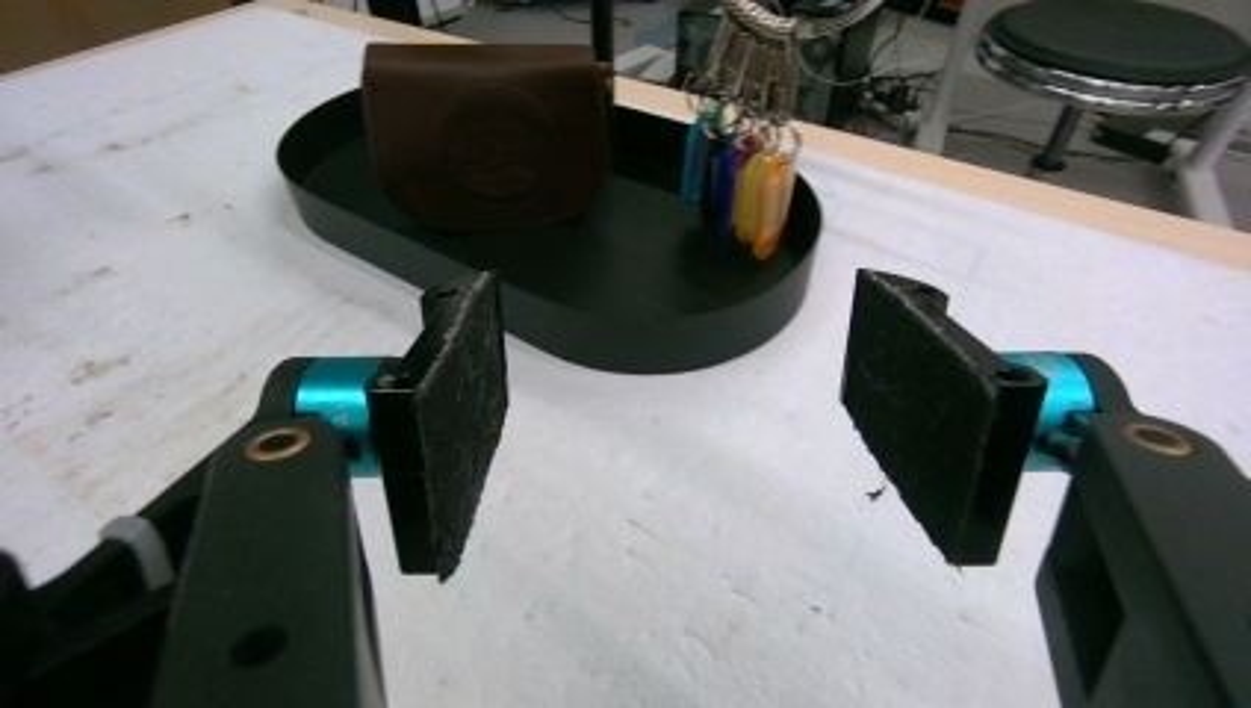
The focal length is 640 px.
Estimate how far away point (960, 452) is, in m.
0.081
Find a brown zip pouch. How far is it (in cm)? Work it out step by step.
Position in the image: (485, 110)
Opposite edges: (370, 137), (606, 137)
Apparent size = 606 - 370 = 236 px
True size ≈ 10.6 cm
Depth = focal length · true size / apparent size = 640 · 10.6 / 236 = 28.7 cm
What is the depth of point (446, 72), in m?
0.274
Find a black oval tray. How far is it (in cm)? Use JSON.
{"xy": [632, 299], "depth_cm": 28.4}
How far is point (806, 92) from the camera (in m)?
1.560
